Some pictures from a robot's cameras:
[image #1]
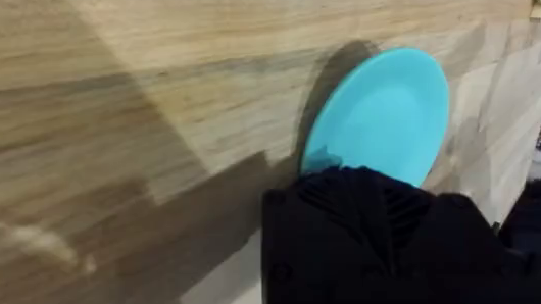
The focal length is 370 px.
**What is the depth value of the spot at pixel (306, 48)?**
0.176 m

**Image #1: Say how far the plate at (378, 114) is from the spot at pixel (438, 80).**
0.044 m

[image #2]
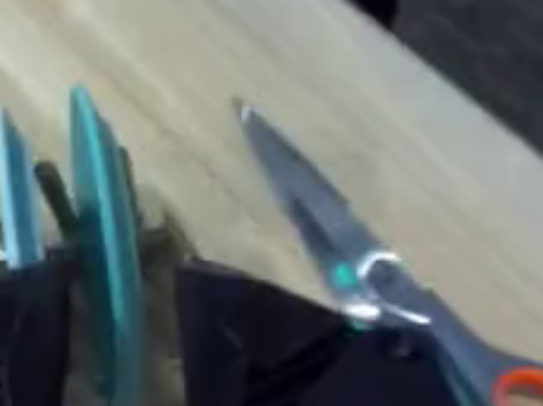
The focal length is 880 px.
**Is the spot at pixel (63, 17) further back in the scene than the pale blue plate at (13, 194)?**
yes

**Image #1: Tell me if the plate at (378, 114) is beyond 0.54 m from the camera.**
no

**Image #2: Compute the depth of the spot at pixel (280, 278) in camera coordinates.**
0.350 m

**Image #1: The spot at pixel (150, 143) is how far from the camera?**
0.123 m

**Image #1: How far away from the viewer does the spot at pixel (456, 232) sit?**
0.153 m

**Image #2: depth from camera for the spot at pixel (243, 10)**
0.396 m

